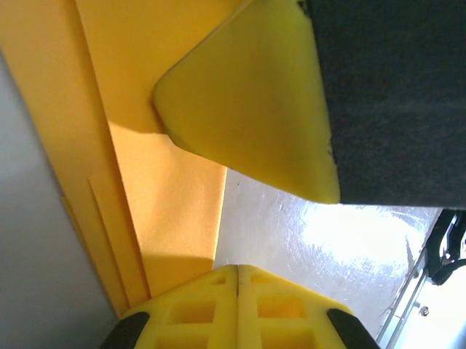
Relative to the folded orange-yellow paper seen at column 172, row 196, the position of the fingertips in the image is lower.
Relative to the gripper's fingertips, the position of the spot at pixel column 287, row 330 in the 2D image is lower.
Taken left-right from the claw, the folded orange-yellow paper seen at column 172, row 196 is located 0.017 metres left.
